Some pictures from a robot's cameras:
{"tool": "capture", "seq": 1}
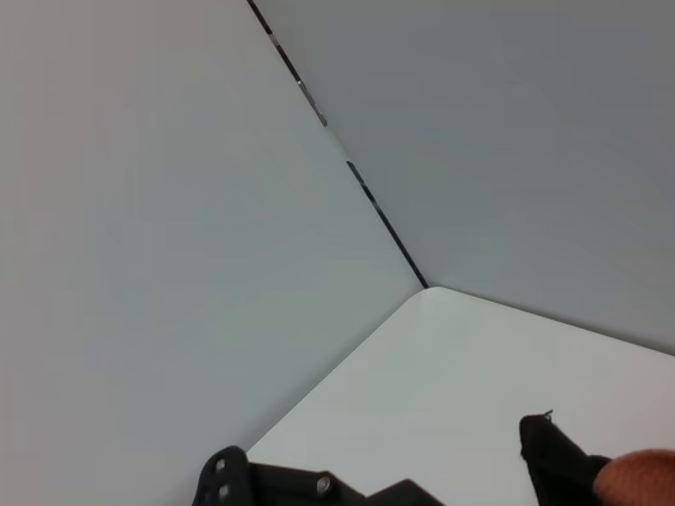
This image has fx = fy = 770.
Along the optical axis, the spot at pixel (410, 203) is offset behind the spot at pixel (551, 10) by 10.9 inches.
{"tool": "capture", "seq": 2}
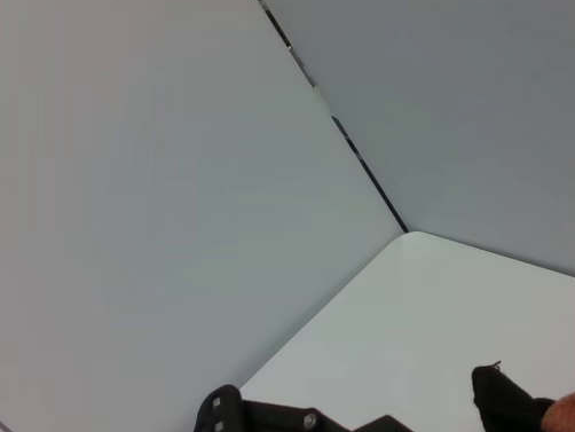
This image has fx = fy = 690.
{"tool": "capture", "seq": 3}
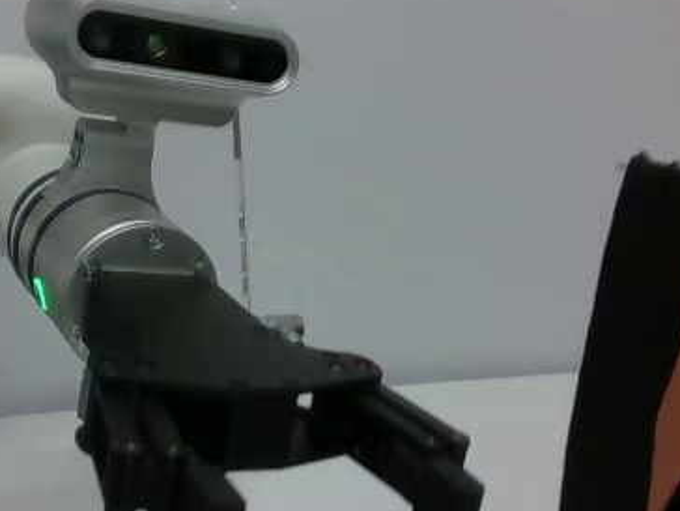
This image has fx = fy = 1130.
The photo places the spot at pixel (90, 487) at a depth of 25.0 inches.
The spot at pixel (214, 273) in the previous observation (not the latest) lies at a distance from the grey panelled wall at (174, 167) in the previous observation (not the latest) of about 4.2 inches.
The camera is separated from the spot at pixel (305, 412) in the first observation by 26.4 inches.
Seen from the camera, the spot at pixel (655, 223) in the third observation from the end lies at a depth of 16.9 inches.
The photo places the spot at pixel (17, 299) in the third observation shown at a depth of 30.5 inches.
